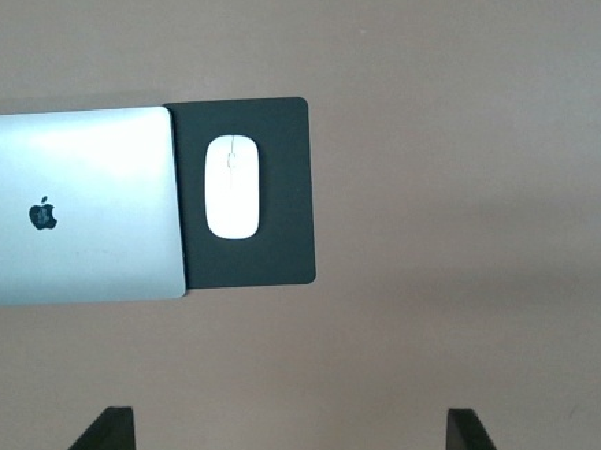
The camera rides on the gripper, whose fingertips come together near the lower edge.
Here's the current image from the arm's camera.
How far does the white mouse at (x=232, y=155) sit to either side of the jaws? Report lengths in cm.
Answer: 8.9 to the left
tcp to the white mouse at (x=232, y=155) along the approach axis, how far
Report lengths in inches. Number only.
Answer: 16.5
